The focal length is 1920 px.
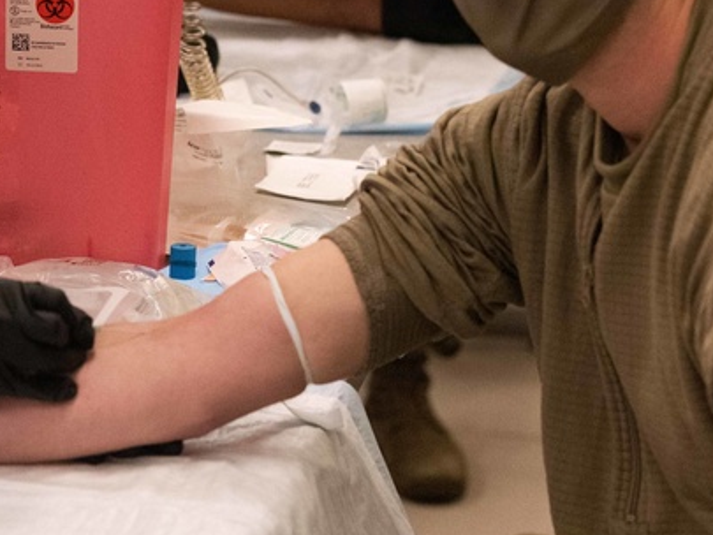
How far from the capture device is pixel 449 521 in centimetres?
310

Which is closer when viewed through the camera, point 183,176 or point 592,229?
point 592,229

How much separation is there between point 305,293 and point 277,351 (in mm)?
61

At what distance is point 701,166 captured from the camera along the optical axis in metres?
1.38

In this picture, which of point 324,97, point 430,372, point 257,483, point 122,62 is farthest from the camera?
point 430,372

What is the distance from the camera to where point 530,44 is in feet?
4.79

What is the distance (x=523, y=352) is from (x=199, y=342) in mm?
2338

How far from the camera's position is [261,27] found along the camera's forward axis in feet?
9.91

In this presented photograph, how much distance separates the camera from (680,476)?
1447 mm

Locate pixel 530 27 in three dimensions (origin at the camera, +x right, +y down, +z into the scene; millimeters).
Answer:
(130, -180, 1455)

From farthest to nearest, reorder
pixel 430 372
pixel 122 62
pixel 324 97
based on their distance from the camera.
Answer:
pixel 430 372 → pixel 324 97 → pixel 122 62

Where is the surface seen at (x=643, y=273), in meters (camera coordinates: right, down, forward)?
(0.21, 0.00, 1.44)

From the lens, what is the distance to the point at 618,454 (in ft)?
4.99

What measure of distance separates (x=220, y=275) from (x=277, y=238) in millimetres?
130

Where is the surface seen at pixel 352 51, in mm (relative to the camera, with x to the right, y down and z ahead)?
(-5, -320, 2857)

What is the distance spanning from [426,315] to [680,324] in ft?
0.92

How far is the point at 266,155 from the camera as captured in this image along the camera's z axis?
2315 mm

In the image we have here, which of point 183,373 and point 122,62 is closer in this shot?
point 183,373

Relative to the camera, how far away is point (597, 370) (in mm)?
1527

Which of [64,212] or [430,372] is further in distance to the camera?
[430,372]

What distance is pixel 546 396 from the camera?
5.15ft

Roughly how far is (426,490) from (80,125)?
4.87 ft

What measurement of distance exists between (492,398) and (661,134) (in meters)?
2.19
